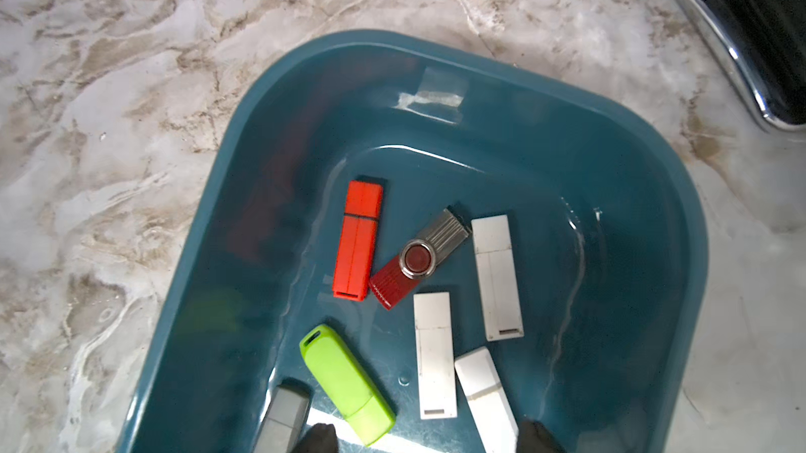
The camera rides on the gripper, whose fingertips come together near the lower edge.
Counting only the direction the gripper points, the red drive at (363, 200) is ahead of the jaw tips by 9.8 cm.
To line up with the red drive at (363, 200), the gripper must shift left.
Looking through the wrist camera, the vertical separation between the gripper's forward line and the red drive at (363, 200) is 3.1 cm up.
